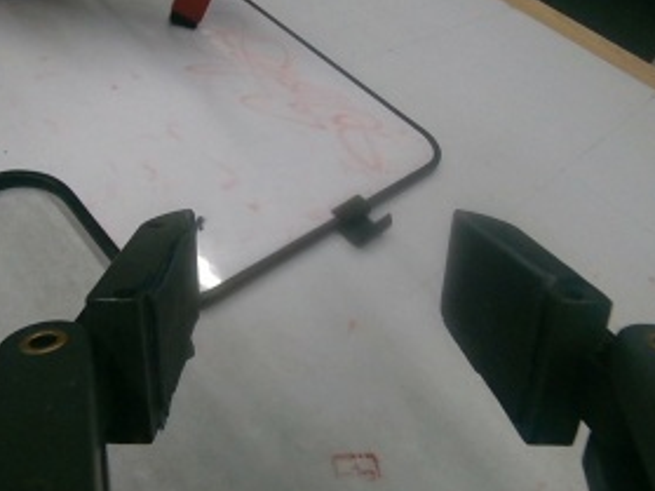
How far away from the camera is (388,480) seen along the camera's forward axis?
14.7 cm

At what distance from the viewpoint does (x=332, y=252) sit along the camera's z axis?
0.193 m

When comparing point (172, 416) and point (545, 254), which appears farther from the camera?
point (172, 416)

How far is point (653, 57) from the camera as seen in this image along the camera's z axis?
1.450 metres

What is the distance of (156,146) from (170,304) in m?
0.138

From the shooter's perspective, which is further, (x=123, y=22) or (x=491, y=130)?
(x=491, y=130)

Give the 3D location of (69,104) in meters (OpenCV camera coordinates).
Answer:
(-0.107, -0.059, 0.201)

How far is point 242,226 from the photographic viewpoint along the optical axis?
0.185 meters

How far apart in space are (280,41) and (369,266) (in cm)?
15.0

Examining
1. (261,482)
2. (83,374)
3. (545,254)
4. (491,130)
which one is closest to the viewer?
(83,374)

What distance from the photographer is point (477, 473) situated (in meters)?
0.156

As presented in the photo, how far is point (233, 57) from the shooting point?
254mm

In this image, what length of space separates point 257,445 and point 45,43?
0.203 m

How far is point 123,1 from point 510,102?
0.736 ft

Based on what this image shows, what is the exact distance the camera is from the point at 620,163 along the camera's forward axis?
0.291 meters

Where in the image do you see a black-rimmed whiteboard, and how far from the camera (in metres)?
(137, 95), 0.216 metres

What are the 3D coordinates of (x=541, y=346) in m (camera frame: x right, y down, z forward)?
(0.031, 0.015, 0.078)

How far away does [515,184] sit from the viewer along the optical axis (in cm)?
25.3
